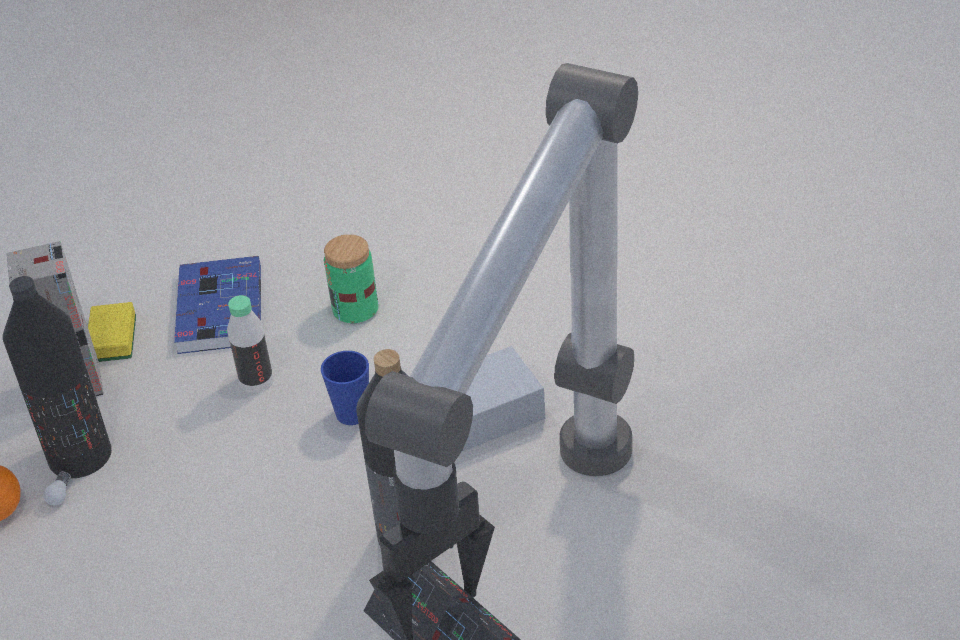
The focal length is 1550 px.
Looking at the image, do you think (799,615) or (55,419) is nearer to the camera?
(799,615)

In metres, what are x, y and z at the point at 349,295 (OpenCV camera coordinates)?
(-0.190, -0.036, 2.262)

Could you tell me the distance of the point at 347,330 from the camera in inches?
90.38

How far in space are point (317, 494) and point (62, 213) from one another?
0.80 metres

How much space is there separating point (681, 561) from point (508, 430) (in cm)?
31.6

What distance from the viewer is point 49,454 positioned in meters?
2.08

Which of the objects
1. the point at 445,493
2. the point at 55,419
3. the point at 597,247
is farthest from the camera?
the point at 55,419

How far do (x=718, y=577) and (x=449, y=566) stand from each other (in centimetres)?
33.5

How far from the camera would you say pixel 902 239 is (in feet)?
7.78

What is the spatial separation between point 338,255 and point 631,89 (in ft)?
2.19

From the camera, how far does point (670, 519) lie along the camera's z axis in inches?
78.21

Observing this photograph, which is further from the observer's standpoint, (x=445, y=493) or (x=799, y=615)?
(x=799, y=615)

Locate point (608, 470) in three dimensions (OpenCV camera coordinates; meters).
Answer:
(0.169, 0.198, 2.040)

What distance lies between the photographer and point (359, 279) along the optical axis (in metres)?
2.25

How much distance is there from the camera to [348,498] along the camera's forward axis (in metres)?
2.05

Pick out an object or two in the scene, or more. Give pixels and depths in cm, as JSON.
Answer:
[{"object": "cup", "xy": [345, 383], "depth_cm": 208.2}]

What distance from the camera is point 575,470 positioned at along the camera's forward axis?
2.05 m

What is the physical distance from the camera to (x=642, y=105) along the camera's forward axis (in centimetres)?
268.2
